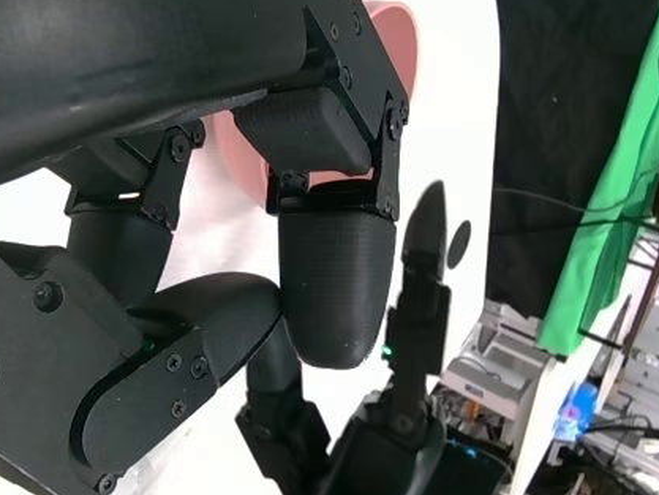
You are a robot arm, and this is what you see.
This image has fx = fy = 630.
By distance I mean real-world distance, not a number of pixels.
Operator: Tell me the distance between the spot at pixel (x=13, y=383) and the spot at pixel (x=248, y=456).
Robot: 41.8 cm
Operator: Tell me the distance between the spot at pixel (x=236, y=46) and the spot at pixel (x=112, y=211).
Robot: 6.4 cm
Operator: Tell me the distance between the spot at pixel (x=193, y=11) and the spot at pixel (x=76, y=54).
Robot: 1.8 cm
Operator: what depth is the spot at pixel (x=76, y=54) at
Robot: 6.4 cm
Operator: For this photo, is the spot at pixel (x=351, y=454) or the spot at pixel (x=248, y=456) closer to the camera?
Robot: The spot at pixel (x=351, y=454)
Operator: What's the distance to the spot at pixel (x=193, y=11) from the camera position?
Robot: 7.6 cm
